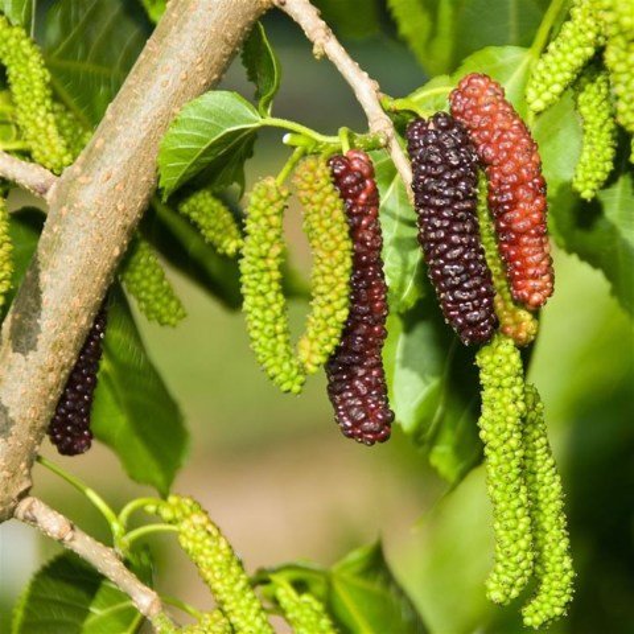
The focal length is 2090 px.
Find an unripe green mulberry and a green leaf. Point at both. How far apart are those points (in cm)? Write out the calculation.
Unripe green mulberry: at (505, 466), depth ≈ 51.7 cm
Green leaf: at (136, 406), depth ≈ 68.2 cm
Gap in the image plane ≈ 10.6 cm
Depth gap = 68.2 - 51.7 = 16.5 cm
Straight-line distance = √(gap in the image plane² + depth gap²) = √(10.6² + 16.5²) = 19.6 cm
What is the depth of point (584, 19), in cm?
51.6
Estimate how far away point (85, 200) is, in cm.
53.8
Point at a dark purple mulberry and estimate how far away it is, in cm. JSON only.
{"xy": [363, 311], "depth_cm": 51.6}
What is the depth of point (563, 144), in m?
0.613
